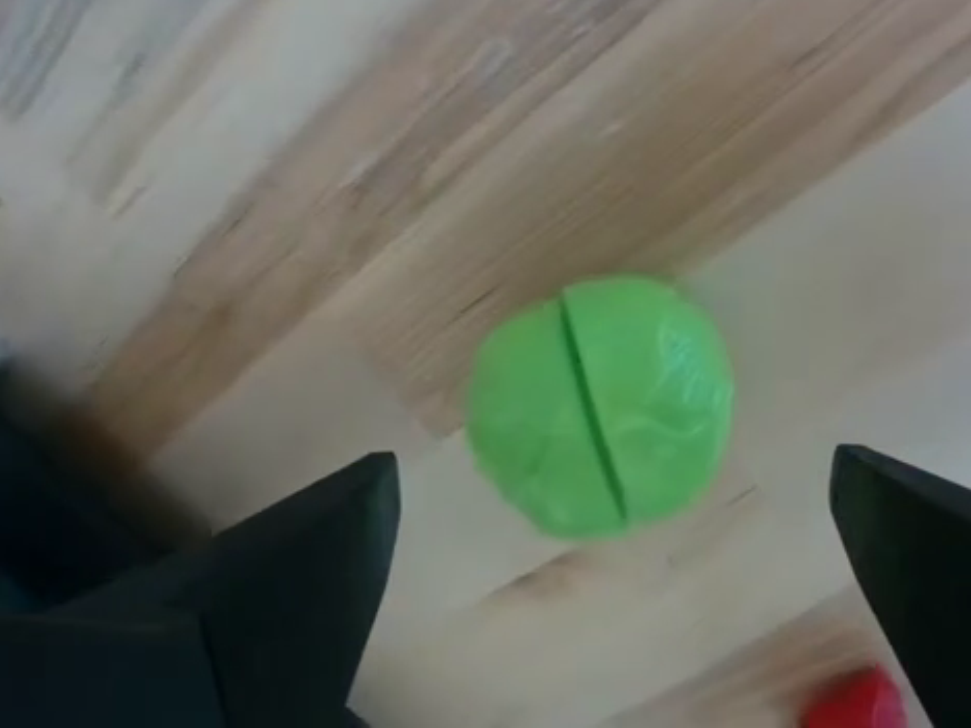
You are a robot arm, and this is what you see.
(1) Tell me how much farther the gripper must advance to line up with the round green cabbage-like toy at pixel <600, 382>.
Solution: I'd say 10 mm.
